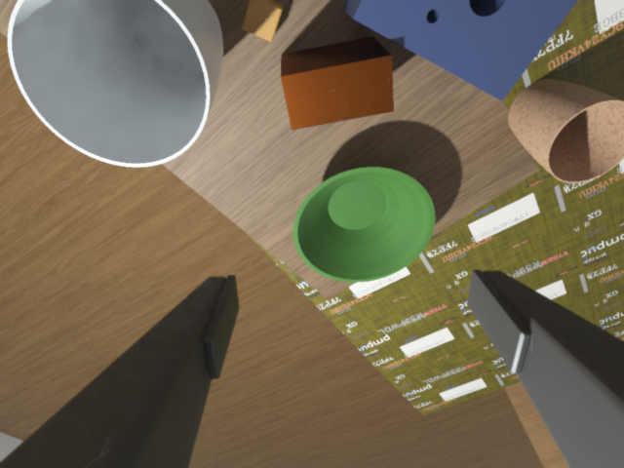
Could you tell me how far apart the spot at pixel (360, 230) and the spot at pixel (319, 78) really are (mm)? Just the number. 188
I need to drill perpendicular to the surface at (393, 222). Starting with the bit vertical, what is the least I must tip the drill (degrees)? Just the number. 52
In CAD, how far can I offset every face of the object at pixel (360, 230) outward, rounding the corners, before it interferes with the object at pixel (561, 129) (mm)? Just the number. 86
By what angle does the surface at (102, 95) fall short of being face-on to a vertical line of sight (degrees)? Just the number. 86
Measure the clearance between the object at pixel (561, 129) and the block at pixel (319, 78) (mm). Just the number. 119
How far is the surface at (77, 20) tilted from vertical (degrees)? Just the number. 4
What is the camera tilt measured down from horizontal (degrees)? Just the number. 53
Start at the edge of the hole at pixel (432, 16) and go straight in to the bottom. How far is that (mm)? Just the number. 14
